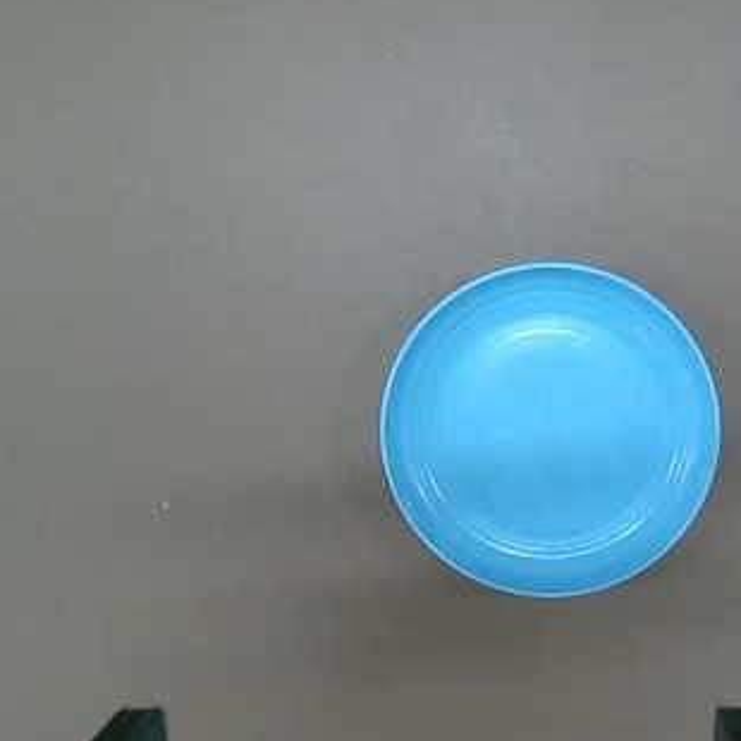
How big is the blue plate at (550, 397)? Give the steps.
Real span ≈ 19.7 cm
Edges: (381, 430), (718, 430)
Apparent span = 718 − 381 = 337 px
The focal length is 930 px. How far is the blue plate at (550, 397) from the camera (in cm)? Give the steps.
Distance from the camera = focal length × real span / apparent span = 930 × 19.7 / 337 = 54.4 cm
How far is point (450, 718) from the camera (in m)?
0.585
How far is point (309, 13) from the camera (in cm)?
53.9
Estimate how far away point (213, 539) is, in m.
0.573
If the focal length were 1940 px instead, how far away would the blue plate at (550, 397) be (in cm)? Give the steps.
Distance from the camera = focal length × real span / apparent span = 1940 × 19.7 / 337 = 113.4 cm
